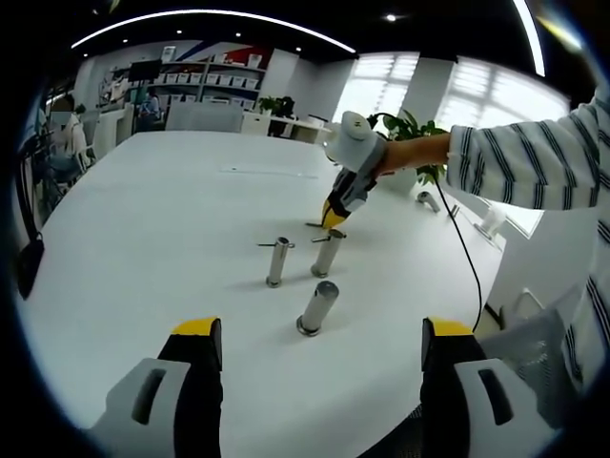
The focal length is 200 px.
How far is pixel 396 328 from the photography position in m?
0.223

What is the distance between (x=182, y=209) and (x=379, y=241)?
14.76 inches

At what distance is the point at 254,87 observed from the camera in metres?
3.796

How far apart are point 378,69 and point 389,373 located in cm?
418.7

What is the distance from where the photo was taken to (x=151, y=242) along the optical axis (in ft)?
0.670

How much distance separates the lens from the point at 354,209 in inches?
12.58

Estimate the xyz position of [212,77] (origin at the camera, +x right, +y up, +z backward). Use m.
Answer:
(-2.450, 3.579, -3.146)

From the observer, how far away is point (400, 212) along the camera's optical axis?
1.977ft

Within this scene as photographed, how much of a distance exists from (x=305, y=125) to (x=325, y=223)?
317.4 cm

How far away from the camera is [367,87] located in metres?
3.002

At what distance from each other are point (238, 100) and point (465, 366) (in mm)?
5341

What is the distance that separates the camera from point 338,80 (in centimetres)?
359.7

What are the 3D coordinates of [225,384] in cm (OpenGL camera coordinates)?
(-7.7, -12.5, -11.9)

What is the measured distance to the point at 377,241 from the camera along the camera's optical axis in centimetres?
39.4

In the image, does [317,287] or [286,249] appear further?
[286,249]

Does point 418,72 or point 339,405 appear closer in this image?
point 339,405

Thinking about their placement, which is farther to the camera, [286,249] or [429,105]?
[429,105]
